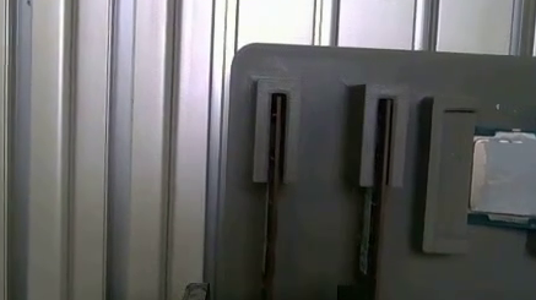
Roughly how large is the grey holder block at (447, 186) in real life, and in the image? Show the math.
Physical size ≈ 5.7 cm
Edges: (446, 254), (449, 97)
Size in the image = √((449 - 446)² + (254 - 97)²) = 157 px
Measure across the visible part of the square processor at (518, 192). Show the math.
Physical size ≈ 3.6 cm
Edges: (516, 227), (523, 131)
Size in the image = √((523 - 516)² + (227 - 131)²) = 96 px
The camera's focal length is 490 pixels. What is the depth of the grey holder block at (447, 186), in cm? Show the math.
Distance = focal length × physical size / size in the image = 490 × 5.7 / 157 = 17.8 cm
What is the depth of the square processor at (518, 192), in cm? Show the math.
Distance = focal length × physical size / size in the image = 490 × 3.6 / 96 = 18.4 cm
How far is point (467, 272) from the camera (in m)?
0.188
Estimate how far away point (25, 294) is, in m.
0.192
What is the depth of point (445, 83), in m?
0.182
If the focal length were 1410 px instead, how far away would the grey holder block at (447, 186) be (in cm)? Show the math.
Distance = focal length × physical size / size in the image = 1410 × 5.7 / 157 = 51.2 cm
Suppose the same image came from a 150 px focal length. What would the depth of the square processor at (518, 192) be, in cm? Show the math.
Distance = focal length × physical size / size in the image = 150 × 3.6 / 96 = 5.6 cm
